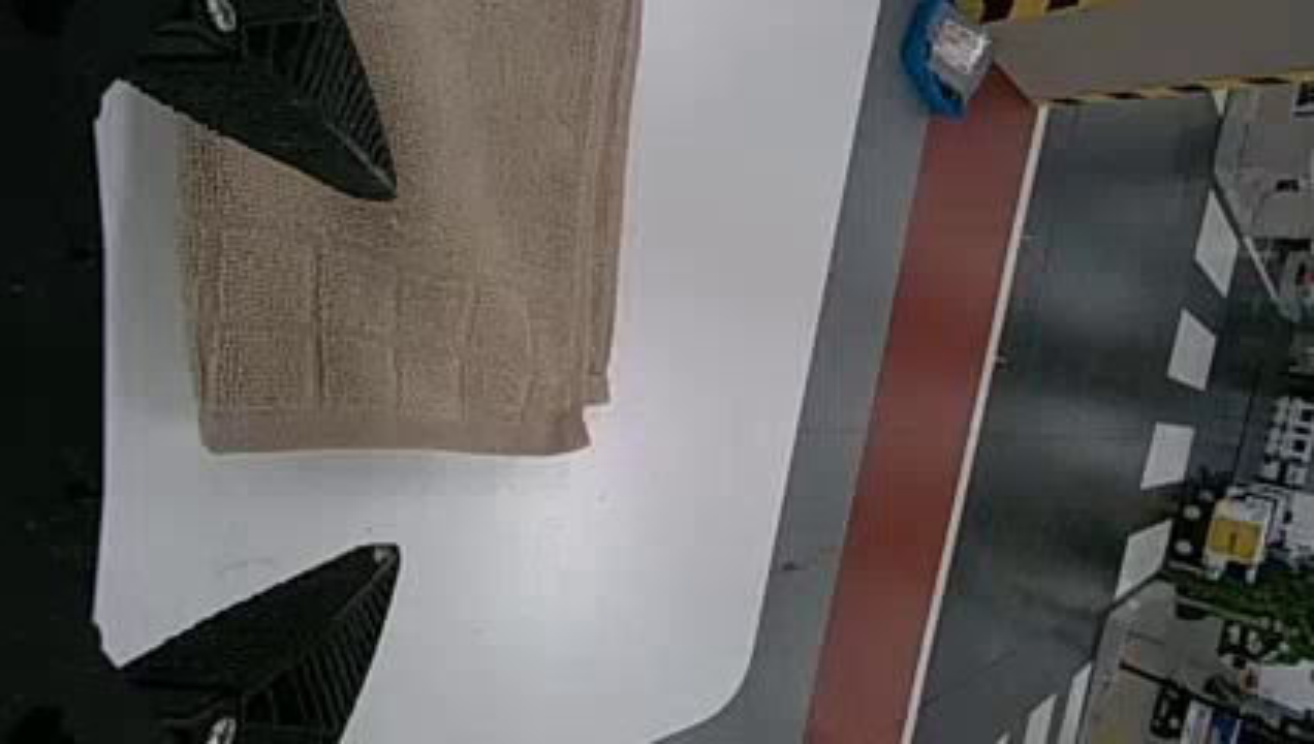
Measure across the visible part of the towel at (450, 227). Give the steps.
Real size ≈ 16.7 cm
Opposite edges: (184, 227), (618, 227)
Size in pixels = 618 - 184 = 434 px
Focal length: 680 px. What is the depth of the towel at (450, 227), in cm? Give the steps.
Depth = focal length × real size / size in pixels = 680 × 16.7 / 434 = 26.2 cm
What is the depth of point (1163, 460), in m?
6.047
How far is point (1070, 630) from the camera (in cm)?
477.8
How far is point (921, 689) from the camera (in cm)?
299.3
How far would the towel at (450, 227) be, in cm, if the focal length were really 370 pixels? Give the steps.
Depth = focal length × real size / size in pixels = 370 × 16.7 / 434 = 14.2 cm
